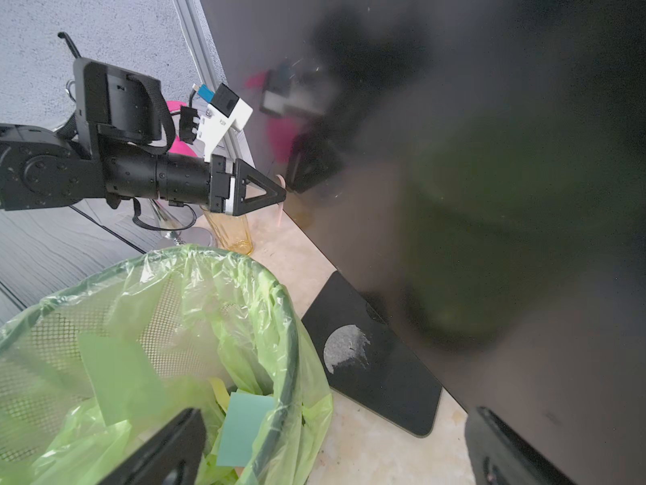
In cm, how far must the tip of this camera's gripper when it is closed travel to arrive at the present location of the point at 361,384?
33.8

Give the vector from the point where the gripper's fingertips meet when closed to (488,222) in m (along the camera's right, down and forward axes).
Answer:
(0.072, -0.062, 0.030)

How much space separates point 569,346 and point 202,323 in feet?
1.00

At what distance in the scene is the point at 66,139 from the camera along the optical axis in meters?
0.27

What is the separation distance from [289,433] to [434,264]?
0.13 metres

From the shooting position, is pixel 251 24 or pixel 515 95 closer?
pixel 515 95

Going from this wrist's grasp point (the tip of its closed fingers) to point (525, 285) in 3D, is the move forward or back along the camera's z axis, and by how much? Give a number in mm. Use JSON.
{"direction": "forward", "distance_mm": 24}

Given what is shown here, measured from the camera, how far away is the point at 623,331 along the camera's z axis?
88 mm

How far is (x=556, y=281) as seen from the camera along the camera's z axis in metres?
0.10

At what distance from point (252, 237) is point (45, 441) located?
1.529 ft

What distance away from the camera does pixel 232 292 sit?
26.0cm

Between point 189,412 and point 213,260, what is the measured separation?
0.18 m

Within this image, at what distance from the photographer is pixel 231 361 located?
0.34 m

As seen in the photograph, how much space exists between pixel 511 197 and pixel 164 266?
10.70 inches

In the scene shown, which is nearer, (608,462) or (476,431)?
(476,431)

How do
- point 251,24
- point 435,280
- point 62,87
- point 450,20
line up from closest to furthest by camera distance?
point 450,20
point 435,280
point 251,24
point 62,87

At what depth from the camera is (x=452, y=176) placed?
132 millimetres

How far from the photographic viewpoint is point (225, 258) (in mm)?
251

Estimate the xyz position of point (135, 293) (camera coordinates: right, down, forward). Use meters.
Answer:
(-0.171, 0.044, 0.258)

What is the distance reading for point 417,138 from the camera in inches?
5.67

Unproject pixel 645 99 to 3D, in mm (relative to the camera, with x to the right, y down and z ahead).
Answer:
(84, -35, 67)

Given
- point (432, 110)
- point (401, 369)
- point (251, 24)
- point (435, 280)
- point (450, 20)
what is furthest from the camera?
point (401, 369)

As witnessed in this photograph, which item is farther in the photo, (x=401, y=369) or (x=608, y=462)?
(x=401, y=369)

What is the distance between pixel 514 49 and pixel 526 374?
5.46 inches

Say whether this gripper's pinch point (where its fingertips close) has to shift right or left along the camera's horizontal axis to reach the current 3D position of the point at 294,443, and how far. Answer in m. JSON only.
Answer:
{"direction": "left", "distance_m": 0.024}

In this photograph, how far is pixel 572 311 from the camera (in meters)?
0.10

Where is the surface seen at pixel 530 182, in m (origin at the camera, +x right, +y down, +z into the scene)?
(0.079, -0.021, 0.100)
